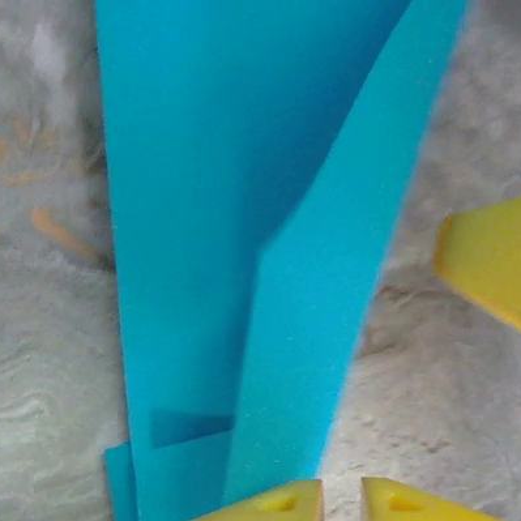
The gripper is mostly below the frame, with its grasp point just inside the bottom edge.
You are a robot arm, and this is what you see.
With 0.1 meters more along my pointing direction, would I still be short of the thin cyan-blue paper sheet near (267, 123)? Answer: no
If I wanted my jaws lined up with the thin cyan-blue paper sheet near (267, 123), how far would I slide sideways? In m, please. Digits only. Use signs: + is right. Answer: -0.016
